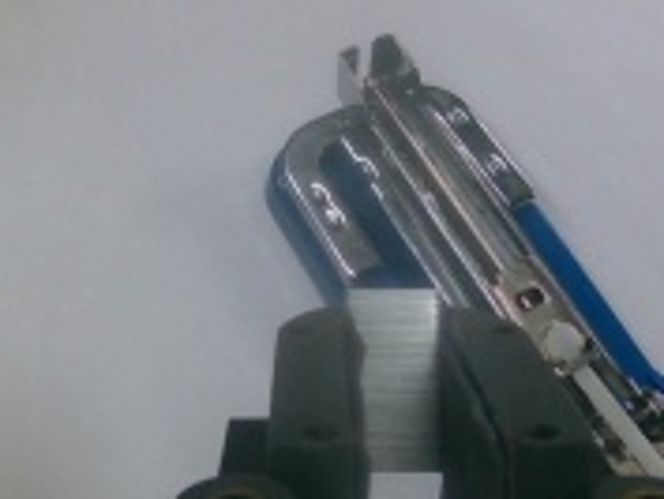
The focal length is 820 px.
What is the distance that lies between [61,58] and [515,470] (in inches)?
8.53

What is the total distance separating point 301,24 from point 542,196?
92 millimetres

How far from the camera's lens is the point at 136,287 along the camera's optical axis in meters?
0.20

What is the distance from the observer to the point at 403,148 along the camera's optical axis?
0.617 feet

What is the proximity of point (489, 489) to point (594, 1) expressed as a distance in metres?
0.22

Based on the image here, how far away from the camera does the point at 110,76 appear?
24.4 centimetres

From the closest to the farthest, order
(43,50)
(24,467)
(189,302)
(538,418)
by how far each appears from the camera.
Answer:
(538,418) < (24,467) < (189,302) < (43,50)

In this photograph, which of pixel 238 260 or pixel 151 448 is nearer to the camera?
pixel 151 448

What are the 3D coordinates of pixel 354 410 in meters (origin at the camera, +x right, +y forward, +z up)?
(0.002, 0.076, -0.015)

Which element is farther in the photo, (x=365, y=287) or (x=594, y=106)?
(x=594, y=106)

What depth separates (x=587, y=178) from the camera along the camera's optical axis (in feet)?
0.73

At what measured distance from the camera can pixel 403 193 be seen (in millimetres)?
187

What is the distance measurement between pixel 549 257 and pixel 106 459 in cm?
11.4

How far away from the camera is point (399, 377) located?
0.301ft

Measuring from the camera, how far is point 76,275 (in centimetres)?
20.7

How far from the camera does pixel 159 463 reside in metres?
0.18

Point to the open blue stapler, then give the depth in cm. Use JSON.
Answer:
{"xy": [429, 204], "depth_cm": 18.3}

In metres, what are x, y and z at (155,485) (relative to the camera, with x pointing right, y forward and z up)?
(-0.039, 0.177, -0.053)
